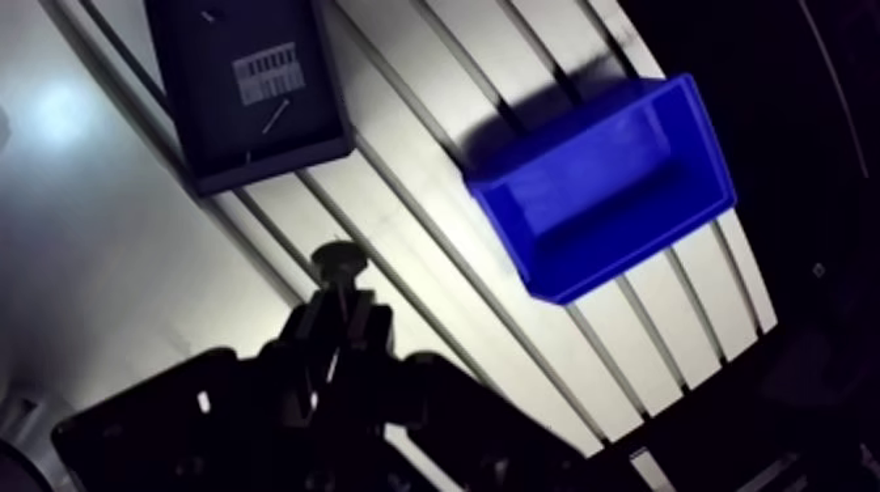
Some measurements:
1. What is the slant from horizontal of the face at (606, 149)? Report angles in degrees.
1°
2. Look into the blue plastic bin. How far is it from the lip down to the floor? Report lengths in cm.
7 cm
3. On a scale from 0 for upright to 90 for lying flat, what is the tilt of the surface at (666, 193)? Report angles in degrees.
8°
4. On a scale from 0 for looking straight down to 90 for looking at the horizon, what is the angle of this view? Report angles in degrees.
19°
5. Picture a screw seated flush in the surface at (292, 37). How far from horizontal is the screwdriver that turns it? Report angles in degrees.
89°
